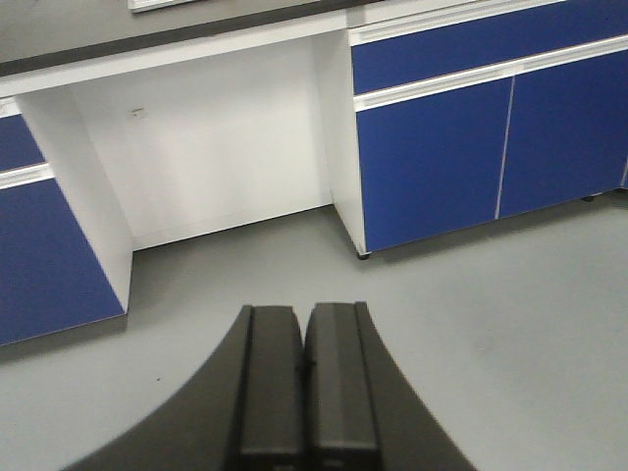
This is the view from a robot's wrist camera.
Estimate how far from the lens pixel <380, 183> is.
1.22 m.
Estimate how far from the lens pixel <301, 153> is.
1.52 m.
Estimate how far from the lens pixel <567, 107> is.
1.22 m.
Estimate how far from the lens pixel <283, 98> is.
1.40 m.
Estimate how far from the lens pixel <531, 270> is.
1.31 m.
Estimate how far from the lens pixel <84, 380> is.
1.21 m.
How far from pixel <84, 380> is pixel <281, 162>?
0.80 m.
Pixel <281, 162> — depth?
1.52 m.
